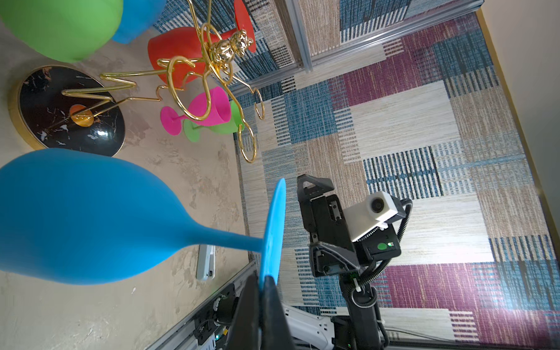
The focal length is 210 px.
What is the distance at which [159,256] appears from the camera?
0.121 meters

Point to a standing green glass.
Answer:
[228, 128]

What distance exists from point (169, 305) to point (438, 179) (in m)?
0.865

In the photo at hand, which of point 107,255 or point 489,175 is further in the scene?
point 489,175

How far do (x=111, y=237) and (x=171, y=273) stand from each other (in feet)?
1.463

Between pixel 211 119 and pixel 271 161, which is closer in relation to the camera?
pixel 211 119

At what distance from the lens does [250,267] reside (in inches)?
33.73

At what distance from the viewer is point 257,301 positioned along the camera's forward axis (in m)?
0.076

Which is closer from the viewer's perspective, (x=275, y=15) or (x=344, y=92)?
(x=275, y=15)

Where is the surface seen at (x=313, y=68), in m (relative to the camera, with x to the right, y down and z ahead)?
(0.139, -0.425, 0.893)

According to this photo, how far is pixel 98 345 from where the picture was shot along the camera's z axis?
31.7cm

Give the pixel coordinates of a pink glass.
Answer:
(220,110)

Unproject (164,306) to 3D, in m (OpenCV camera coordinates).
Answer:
(-0.254, 0.270, 0.445)

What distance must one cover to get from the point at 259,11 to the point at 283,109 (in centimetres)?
37.3

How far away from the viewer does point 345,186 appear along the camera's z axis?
83.2 cm

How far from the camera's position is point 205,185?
65.6 centimetres

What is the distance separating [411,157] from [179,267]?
801 mm

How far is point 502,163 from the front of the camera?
70.1 cm

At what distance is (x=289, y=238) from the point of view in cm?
88.4
